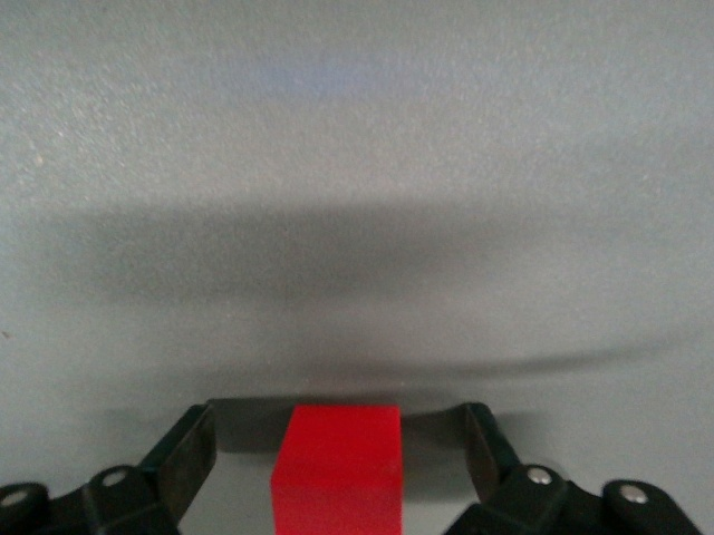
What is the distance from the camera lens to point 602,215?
0.407ft

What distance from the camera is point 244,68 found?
11.7cm

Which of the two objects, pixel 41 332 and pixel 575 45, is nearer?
pixel 575 45

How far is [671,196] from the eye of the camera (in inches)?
4.81

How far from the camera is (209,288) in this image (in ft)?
0.437

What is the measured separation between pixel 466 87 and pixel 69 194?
11.9cm

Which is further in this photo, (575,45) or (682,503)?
(682,503)

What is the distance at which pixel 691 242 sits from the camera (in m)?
0.125

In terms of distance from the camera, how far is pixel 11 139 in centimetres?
12.3

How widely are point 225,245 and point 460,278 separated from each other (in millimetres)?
71

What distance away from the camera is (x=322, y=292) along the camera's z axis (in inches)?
5.23

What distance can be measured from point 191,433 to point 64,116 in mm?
100

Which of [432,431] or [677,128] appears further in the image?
[432,431]

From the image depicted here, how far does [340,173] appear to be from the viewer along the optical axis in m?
0.123

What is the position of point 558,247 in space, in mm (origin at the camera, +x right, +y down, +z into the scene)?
(59, -6, 127)

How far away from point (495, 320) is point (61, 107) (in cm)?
14.1

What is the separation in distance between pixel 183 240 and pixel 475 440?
0.109 metres

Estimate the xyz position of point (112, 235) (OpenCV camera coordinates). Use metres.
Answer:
(-0.075, -0.010, 0.130)

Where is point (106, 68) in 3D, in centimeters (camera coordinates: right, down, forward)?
(-7.0, -5.5, 11.8)

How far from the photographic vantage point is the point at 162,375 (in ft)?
0.464

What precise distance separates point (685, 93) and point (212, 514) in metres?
0.200
